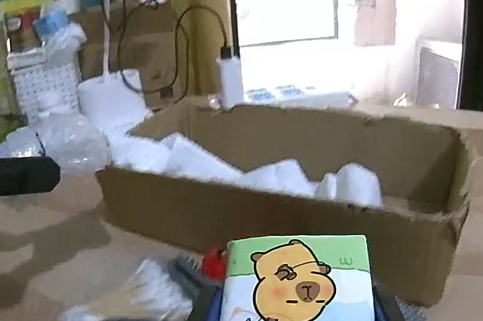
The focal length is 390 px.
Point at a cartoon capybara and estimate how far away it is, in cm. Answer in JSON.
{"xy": [294, 287], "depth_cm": 11.1}
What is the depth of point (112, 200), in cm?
28.2
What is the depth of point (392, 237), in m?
0.193
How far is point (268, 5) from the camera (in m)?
2.237
